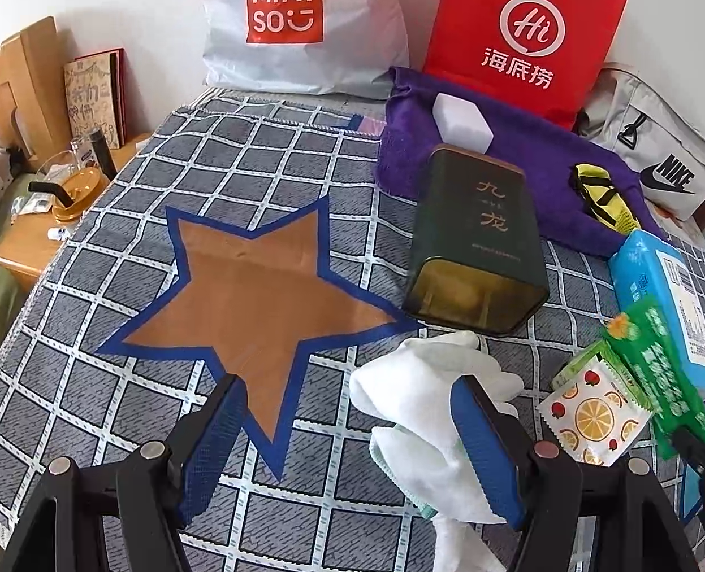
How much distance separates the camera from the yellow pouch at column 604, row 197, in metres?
Around 0.324 metres.
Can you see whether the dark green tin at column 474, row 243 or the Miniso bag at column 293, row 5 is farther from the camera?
The Miniso bag.
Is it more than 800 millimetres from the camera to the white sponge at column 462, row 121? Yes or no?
No.
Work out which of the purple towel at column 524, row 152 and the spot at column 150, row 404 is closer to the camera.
The spot at column 150, row 404.
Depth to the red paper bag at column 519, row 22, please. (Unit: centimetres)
Around 29.0 centimetres.
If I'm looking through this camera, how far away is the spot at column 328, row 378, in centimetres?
Around 19.0 centimetres.
